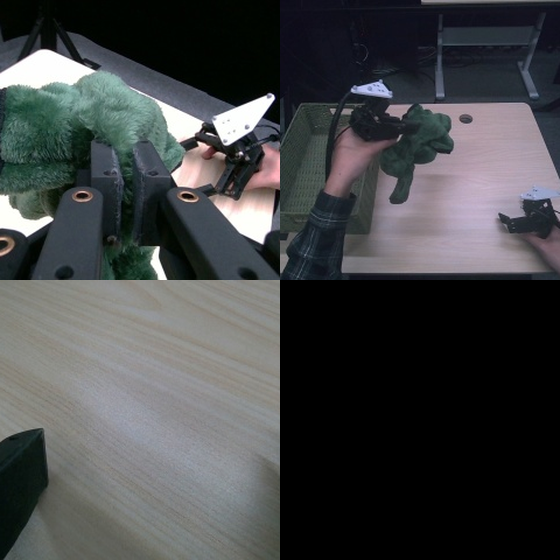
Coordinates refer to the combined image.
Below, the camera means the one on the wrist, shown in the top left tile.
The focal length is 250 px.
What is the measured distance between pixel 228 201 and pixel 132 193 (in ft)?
1.319

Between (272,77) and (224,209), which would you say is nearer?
(224,209)

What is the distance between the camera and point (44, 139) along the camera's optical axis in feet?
0.347

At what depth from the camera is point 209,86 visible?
4.442ft

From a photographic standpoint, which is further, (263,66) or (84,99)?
(263,66)

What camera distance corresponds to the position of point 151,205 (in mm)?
83

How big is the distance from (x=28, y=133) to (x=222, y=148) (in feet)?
1.316

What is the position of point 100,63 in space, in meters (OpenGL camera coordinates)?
(-0.278, 0.538, -1.762)

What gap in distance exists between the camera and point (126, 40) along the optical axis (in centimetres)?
140.7

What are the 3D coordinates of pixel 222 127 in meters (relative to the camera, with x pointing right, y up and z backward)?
(0.117, 0.018, -0.394)

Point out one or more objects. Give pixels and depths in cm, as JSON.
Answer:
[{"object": "green fabric", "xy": [71, 117], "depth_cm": 10.9}]

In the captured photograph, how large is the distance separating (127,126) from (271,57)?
1223 mm

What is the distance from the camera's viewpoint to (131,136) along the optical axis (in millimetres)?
103

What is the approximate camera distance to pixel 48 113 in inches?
4.26

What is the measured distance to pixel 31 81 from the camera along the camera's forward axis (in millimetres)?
533

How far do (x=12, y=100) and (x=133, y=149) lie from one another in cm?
6.1

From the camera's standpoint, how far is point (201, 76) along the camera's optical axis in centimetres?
133.9

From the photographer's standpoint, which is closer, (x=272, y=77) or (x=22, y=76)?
(x=22, y=76)
